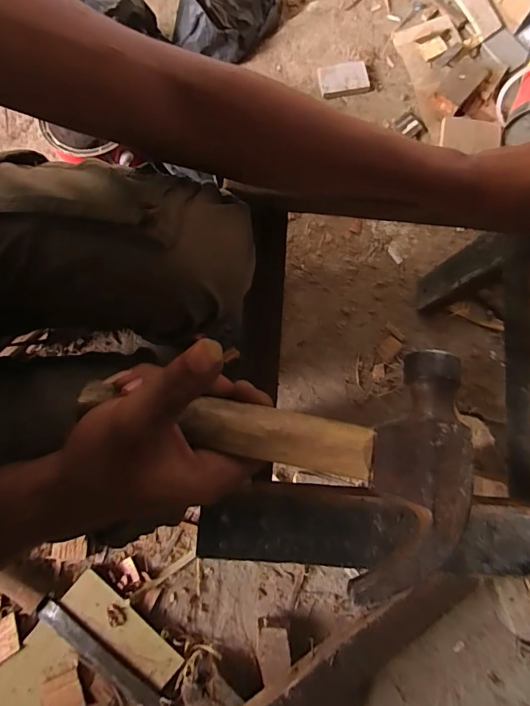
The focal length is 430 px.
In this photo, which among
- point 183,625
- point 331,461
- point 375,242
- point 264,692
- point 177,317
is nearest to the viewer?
point 331,461

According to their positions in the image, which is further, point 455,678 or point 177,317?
point 455,678

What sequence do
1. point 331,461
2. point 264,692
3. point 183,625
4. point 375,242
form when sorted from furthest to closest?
point 375,242 → point 183,625 → point 264,692 → point 331,461

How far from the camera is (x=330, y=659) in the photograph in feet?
2.05

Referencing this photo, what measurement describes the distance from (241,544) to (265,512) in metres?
0.03

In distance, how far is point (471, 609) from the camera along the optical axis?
2.381ft

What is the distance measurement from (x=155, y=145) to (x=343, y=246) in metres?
0.56

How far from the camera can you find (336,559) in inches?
14.01

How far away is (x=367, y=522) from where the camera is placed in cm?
35.9

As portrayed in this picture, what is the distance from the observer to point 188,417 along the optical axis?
23.7 cm

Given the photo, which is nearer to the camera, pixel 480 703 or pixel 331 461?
pixel 331 461

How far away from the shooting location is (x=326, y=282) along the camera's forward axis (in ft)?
2.55

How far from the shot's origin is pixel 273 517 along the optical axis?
36.0cm

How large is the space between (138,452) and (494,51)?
1.08 m

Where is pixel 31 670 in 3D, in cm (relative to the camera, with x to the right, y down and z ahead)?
(-35.0, 47.1, 68.9)

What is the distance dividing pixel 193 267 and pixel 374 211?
0.21 metres

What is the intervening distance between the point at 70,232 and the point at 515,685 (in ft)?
3.02

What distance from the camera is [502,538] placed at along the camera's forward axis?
0.36 m

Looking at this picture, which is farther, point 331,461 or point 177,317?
point 177,317

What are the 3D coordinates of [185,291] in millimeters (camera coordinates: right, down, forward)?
(-53, -42, 279)

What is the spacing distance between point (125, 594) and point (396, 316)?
2.099ft

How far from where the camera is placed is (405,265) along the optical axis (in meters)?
0.79

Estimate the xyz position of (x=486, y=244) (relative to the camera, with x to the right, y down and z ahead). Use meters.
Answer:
(0.295, -0.146, 0.553)
